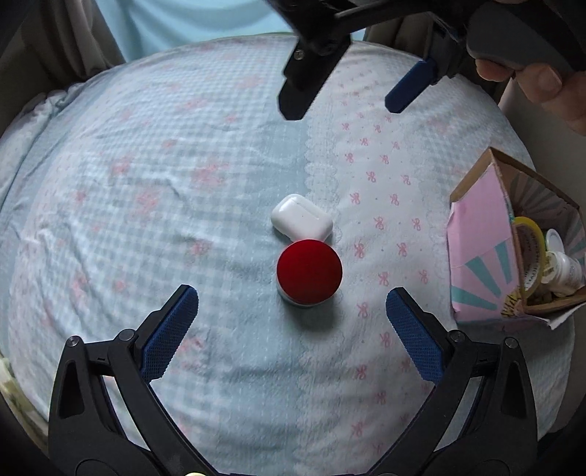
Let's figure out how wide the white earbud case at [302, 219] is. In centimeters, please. I'd estimate 6.3 centimeters.
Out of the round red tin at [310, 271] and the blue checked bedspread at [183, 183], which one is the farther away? the blue checked bedspread
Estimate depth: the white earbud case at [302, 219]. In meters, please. Estimated at 0.229 meters.
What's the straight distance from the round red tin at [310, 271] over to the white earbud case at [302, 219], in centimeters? Best guess: 6.3 centimeters.
